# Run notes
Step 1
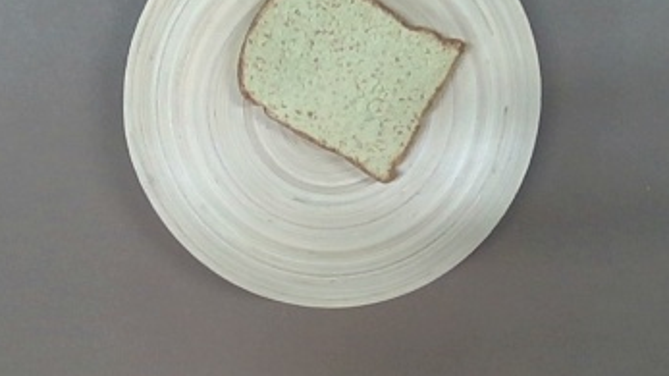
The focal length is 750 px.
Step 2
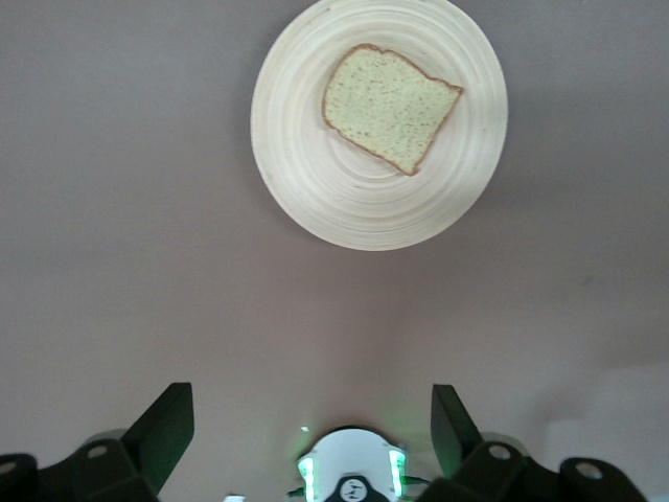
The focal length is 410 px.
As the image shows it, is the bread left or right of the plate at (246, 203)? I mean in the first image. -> Right.
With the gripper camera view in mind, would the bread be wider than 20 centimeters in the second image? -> No.
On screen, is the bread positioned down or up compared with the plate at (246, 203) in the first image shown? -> Up.
